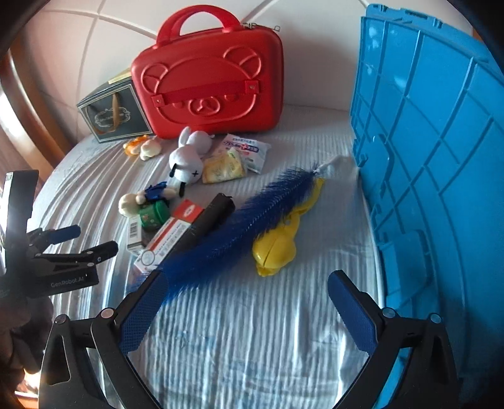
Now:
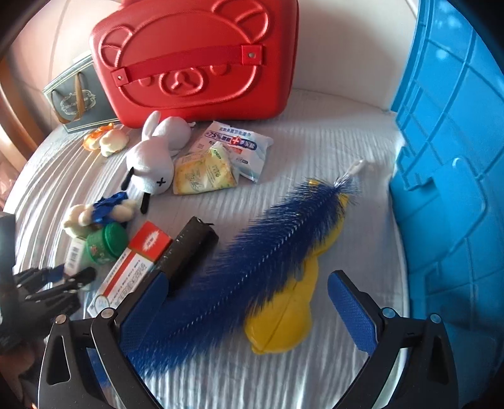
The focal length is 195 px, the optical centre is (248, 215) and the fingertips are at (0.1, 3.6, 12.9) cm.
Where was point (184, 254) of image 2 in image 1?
[213, 215]
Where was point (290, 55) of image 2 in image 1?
[278, 84]
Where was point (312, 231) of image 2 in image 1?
[295, 198]
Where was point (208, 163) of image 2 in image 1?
[226, 161]
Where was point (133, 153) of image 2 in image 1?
[175, 154]
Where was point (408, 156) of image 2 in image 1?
[358, 145]
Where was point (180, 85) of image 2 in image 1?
[204, 108]
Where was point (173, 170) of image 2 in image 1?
[203, 166]
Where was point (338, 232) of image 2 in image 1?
[315, 199]
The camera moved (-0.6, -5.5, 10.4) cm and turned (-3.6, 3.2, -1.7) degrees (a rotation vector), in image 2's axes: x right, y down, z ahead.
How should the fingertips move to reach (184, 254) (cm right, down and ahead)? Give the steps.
In image 1: (213, 215)
Lens distortion: small
Corrected for the turn = (213, 215) rotated by (3.6, -3.2, 1.7) degrees = (202, 201)
Disparity in y = 201 − 254 = -53 px
Pixels from centre = 201 − 215 = -14 px
Depth = (focal length × move down − pixels from centre × move ahead) / disparity = (195 × (-5.5) − (-14) × 10.4) / (-53) = (-1072.5 − (-145.6)) / (-53) = -926.9 / (-53) = 17.5 cm
Right of the camera ≈ -6.0 cm
Down from the camera ≈ 3.7 cm
Offset = (right, down, depth) − fingertips = (-6.0, 3.7, 17.5) − (0.1, 3.6, 12.9) = (-6.1, 0.1, 4.6) cm
Between the fingers? no
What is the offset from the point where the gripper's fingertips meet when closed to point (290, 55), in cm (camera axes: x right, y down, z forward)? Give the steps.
In image 1: (278, 84)
Lens distortion: too large to triangulate
Estimated depth ≈ 17.9 cm
Right of the camera ≈ 5.4 cm
Down from the camera ≈ -20.1 cm
Offset = (right, down, depth) − fingertips = (5.4, -20.1, 17.9) − (0.1, 3.6, 12.9) = (5.3, -23.7, 5.0) cm
Between the fingers? no
